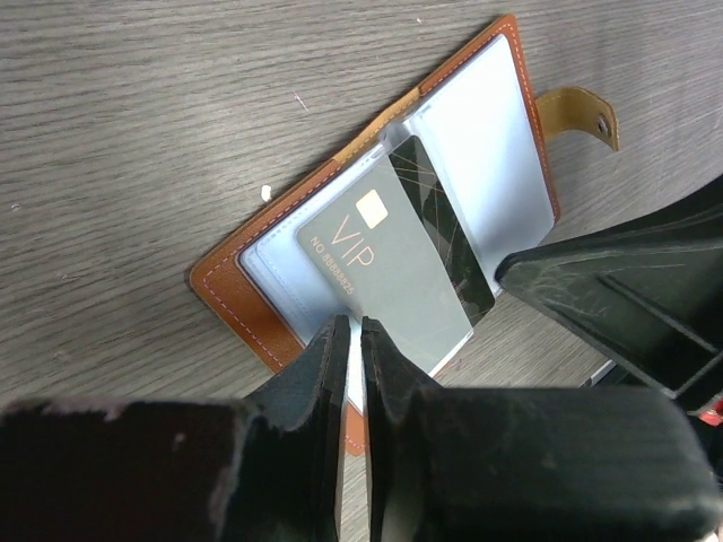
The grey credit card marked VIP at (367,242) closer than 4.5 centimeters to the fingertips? yes
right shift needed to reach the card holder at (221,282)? no
